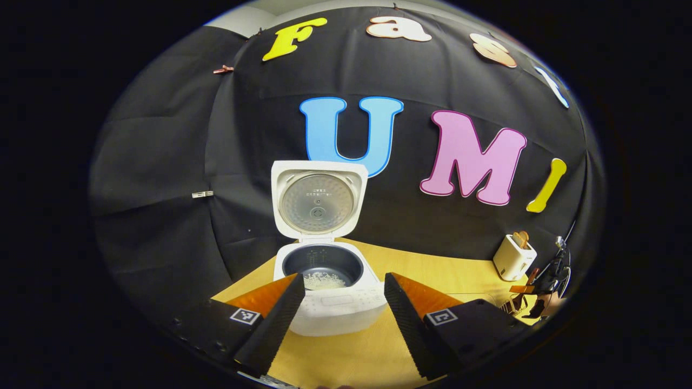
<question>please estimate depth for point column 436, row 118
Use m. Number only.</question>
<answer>0.396</answer>
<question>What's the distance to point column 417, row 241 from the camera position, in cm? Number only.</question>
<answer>63.0</answer>
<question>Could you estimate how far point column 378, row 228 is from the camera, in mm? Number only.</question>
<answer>653</answer>
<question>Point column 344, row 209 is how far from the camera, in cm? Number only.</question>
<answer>47.7</answer>
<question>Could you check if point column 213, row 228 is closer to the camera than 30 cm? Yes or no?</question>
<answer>no</answer>
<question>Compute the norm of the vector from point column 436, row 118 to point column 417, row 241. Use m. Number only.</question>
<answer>0.514</answer>
